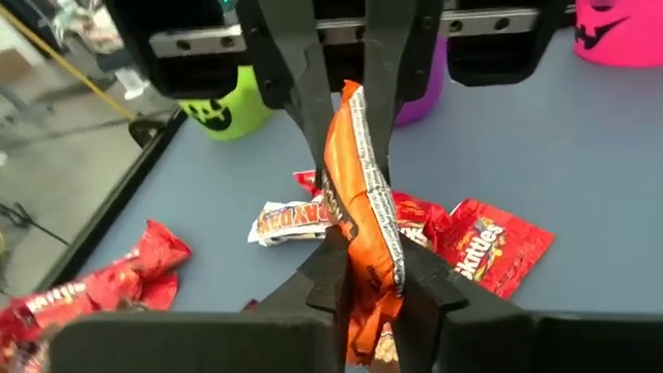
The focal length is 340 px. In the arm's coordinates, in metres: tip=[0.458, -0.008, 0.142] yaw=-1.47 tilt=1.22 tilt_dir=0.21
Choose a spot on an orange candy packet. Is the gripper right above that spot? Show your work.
Orange candy packet: pixel (363, 197)
Where the gripper would land: (364, 248)
Offset right in the image ~ 0.005 m
Offset up in the image ~ -0.002 m
Image right, in the arm's axes = (cos(yaw), sin(yaw)) = (cos(-1.47), sin(-1.47)) = (0.101, -0.995)
Image up, in the arm's axes = (-sin(yaw), cos(yaw)) = (0.995, 0.101)
Move = offset right * image right + offset up * image up = 0.005 * (0.101, -0.995) + (-0.002) * (0.995, 0.101) = (-0.001, -0.005) m
Goal = tip + move = (0.458, -0.008) + (-0.001, -0.005) = (0.457, -0.013) m
Length of the move = sqrt((-0.001)**2 + (-0.005)**2) = 0.005 m
Lined up (within 0.02 m)? 0.005 < 0.02, so yes
